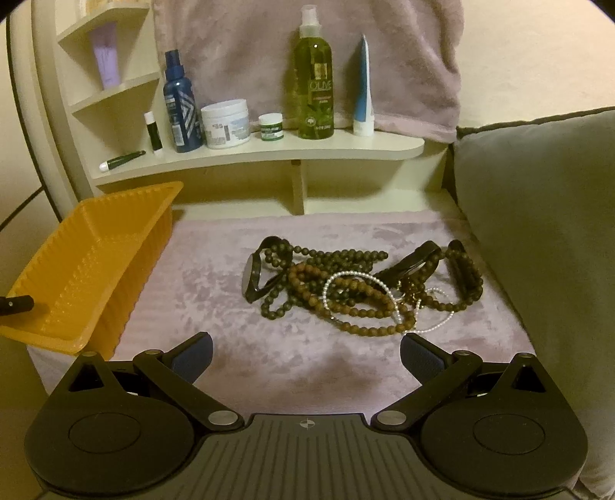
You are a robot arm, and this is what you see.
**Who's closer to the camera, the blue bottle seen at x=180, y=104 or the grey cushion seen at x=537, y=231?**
I'd say the grey cushion.

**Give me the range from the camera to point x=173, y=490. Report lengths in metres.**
Maybe 0.034 metres.

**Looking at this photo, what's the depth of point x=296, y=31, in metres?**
Depth: 0.277 metres.

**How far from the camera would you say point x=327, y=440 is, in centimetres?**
Looks like 5.0 centimetres.

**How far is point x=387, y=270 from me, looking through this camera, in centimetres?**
26.5 centimetres from the camera.

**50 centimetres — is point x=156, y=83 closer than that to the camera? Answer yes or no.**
yes

